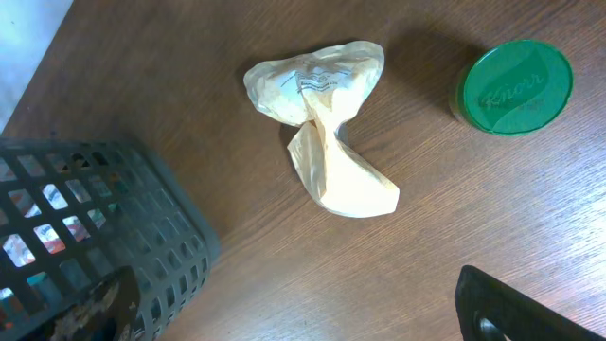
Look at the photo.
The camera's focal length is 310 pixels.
finger alignment to the pale bag located at column 308, row 89: Right: 0.6 centimetres, then up: 2.3 centimetres.
Fingers up or down in cam image for the green-lidded jar located at column 509, row 96: Up.
forward gripper travel left to the pale bag located at column 308, row 89: 20.3 centimetres.
the green-lidded jar located at column 509, row 96 approach depth from the jaw tips: 14.7 centimetres.
side shift to align with the green-lidded jar located at column 509, row 96: Right: 14.8 centimetres.
